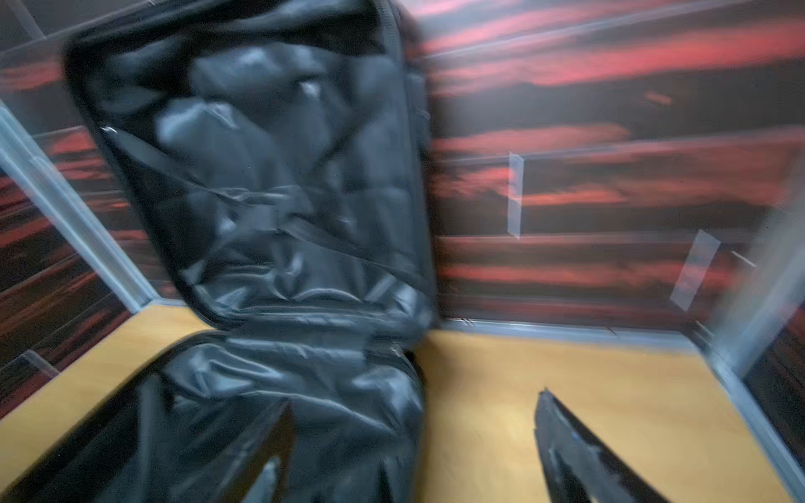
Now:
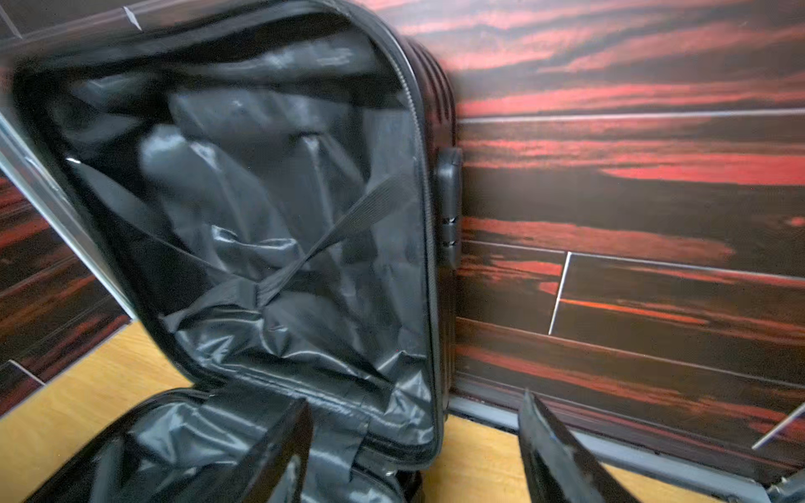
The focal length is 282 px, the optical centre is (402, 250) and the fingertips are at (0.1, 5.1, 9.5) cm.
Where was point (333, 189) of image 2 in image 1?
[330, 124]
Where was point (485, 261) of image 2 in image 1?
[454, 177]
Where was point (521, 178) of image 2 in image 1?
[473, 98]
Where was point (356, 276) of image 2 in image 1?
[353, 204]
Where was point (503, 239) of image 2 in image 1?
[466, 154]
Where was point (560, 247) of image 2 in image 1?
[510, 152]
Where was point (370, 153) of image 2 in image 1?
[357, 90]
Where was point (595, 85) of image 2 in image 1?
[515, 15]
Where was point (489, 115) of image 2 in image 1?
[443, 49]
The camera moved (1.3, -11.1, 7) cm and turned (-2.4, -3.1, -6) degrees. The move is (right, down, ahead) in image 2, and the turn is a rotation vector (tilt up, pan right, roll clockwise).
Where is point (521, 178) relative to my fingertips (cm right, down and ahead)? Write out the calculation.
In image 1: (473, 98)
Lens distortion: small, but non-square pixels can throw off triangulation
Depth by eye ≈ 25.3 cm
Right of the camera ≈ 10.7 cm
Down from the camera ≈ -6.0 cm
Offset = (right, down, depth) − fingertips = (10.7, -6.0, 25.3) − (0.1, 5.1, 9.5) = (10.6, -11.1, 15.8) cm
Between the fingers? no
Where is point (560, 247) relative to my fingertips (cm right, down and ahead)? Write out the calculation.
In image 1: (510, 152)
Lens distortion: small, but non-square pixels can throw off triangulation
Depth by eye ≈ 27.2 cm
Right of the camera = (x − centre x) × depth / focal length = (560 − 402) × 27.2 / 282 = 15.2 cm
Down from the camera = (y − centre y) × depth / focal length = (247 − 250) × 27.2 / 282 = -0.3 cm
Offset = (right, down, depth) − fingertips = (15.2, -0.3, 27.2) − (0.1, 5.1, 9.5) = (15.1, -5.4, 17.7) cm
Between the fingers? no
